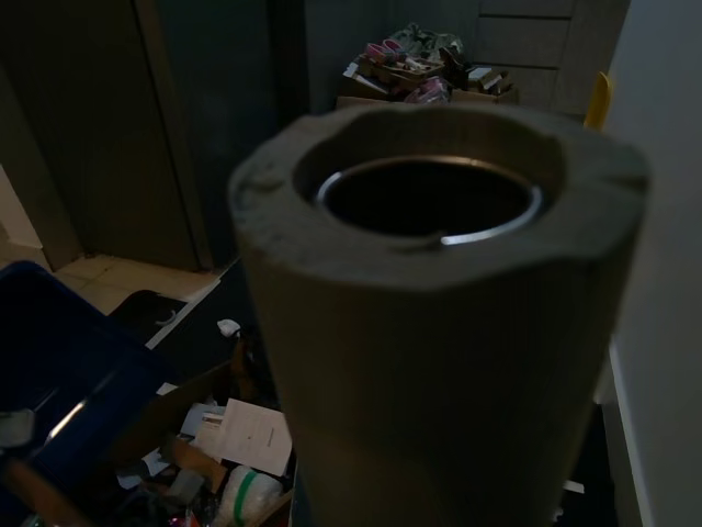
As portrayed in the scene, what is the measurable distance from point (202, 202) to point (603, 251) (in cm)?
121.1

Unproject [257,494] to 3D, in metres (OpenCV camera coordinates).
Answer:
(-0.141, 0.344, 0.655)

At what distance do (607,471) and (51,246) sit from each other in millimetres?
1503

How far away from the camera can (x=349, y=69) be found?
70.14 inches

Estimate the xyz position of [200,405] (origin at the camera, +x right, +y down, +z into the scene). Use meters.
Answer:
(-0.273, 0.260, 0.797)

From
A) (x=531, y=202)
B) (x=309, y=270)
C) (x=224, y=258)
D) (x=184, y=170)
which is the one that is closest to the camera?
(x=309, y=270)

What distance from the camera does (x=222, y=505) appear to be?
2.160 ft

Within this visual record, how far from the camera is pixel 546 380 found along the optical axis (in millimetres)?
67

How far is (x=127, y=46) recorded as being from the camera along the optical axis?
0.980 meters

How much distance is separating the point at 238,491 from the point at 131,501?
19.3cm

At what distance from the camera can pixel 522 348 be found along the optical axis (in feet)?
0.204

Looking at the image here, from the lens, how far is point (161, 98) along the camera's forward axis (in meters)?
1.029

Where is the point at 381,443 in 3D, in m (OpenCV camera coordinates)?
(0.005, 0.030, 0.073)

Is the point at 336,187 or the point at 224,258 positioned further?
the point at 224,258

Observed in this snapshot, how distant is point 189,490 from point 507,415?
0.737 meters

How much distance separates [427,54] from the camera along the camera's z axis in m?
2.103

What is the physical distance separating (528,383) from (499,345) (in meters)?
0.010

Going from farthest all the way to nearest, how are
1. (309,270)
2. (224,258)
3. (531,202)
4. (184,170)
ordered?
1. (224,258)
2. (184,170)
3. (531,202)
4. (309,270)

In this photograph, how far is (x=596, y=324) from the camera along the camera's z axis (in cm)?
6.5

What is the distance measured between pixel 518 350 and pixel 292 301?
0.032 m

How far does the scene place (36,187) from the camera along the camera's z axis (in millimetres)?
1245

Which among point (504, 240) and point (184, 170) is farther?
point (184, 170)

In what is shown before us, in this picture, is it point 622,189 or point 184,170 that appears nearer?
point 622,189
